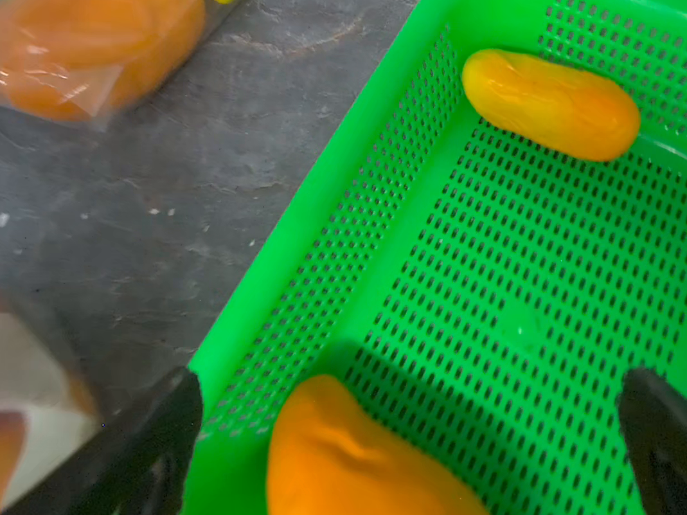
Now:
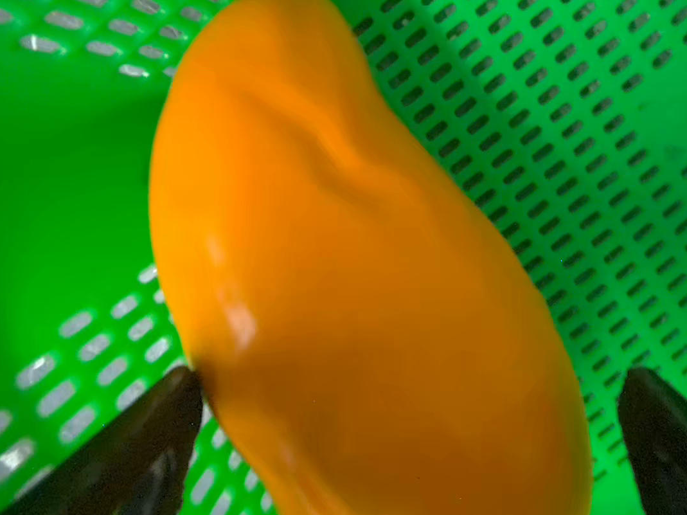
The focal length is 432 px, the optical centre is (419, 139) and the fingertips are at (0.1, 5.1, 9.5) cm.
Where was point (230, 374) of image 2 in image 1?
out of view
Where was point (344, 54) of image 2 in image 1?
[339, 404]
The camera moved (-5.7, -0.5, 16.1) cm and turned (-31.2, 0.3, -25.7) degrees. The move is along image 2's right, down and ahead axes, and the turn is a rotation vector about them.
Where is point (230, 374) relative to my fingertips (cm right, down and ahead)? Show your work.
Same point in image 1: out of view, so can't triangulate
Estimated depth ≈ 8.9 cm
Right of the camera ≈ -3.9 cm
Down from the camera ≈ 4.5 cm
Offset = (right, down, depth) − fingertips = (-3.9, 4.5, 8.9) − (0.1, 5.1, 9.5) = (-4.0, -0.6, -0.6) cm
Between the fingers? maybe
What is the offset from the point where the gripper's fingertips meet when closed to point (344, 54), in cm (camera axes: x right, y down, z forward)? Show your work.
Same point in image 1: (339, 404)
Lens distortion: small, but non-square pixels can throw off triangulation
Estimated depth ≈ 11.3 cm
Right of the camera = (x − centre x) × depth / focal length = (344 − 419) × 11.3 / 432 = -2.0 cm
Down from the camera = (y − centre y) × depth / focal length = (54 − 139) × 11.3 / 432 = -2.2 cm
Offset = (right, down, depth) − fingertips = (-2.0, -2.2, 11.3) − (0.1, 5.1, 9.5) = (-2.1, -7.3, 1.8) cm
Between the fingers? no
